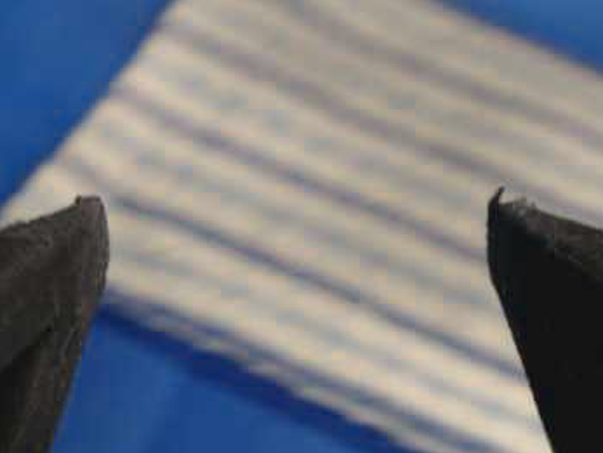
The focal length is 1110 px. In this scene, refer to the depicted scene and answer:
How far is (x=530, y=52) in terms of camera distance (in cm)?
34.7

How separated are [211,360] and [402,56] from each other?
0.119m

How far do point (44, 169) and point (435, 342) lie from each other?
0.115 metres

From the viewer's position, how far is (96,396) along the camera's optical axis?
0.267 metres

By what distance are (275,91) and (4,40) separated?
3.20 inches

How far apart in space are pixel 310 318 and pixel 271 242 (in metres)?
0.024

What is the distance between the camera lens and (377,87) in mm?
331

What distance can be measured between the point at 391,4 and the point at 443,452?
0.148m

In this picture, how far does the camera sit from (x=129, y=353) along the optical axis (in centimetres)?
27.4

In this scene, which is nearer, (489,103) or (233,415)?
(233,415)

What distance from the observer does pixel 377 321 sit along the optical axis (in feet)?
0.949

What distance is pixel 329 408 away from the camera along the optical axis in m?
0.274

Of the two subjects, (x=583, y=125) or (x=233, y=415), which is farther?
(x=583, y=125)

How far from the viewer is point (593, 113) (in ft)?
1.102

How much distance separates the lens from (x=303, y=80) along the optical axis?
1.076ft

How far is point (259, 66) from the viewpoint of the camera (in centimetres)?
32.8

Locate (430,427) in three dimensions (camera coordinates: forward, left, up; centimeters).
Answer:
(27.5, -3.2, -5.0)

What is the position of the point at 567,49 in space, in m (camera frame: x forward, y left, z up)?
(0.352, -0.084, 0.056)

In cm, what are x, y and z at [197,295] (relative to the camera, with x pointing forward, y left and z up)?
(28.6, 2.7, -1.8)

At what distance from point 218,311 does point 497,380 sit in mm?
73
